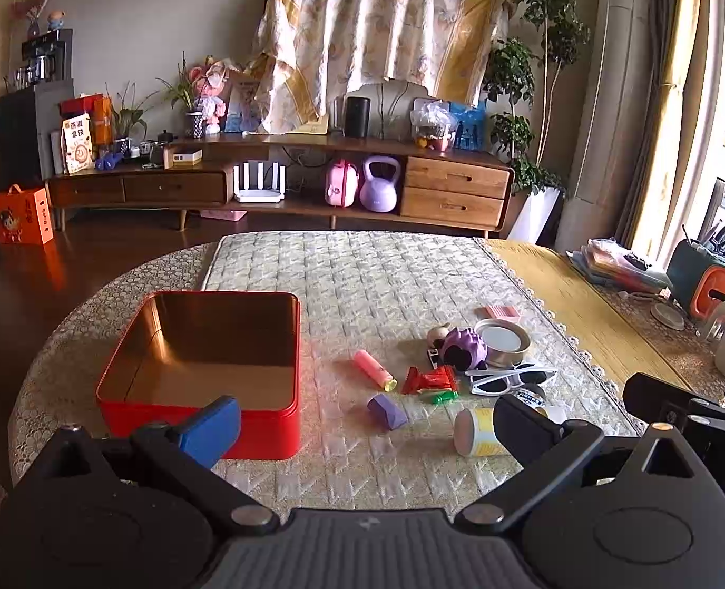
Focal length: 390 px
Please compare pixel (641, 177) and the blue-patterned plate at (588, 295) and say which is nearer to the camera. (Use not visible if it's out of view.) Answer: not visible
